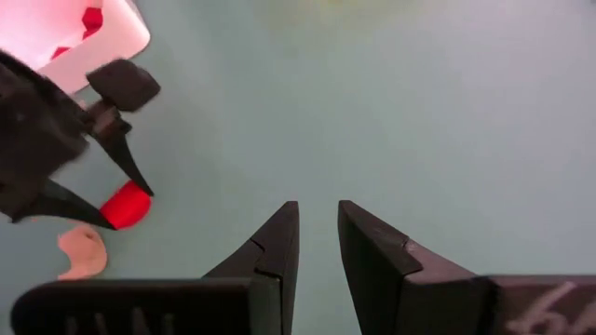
the spot at pixel (16, 247) depth value: 36 cm.
depth reading for the spot at pixel (131, 163): 27 cm.
nearest pick (the spot at pixel (512, 44), the spot at pixel (592, 133)): The spot at pixel (592, 133).
d_depth(the spot at pixel (115, 34), the spot at pixel (321, 133)): 7 cm.
the spot at pixel (94, 183) depth from viewpoint: 37 cm.
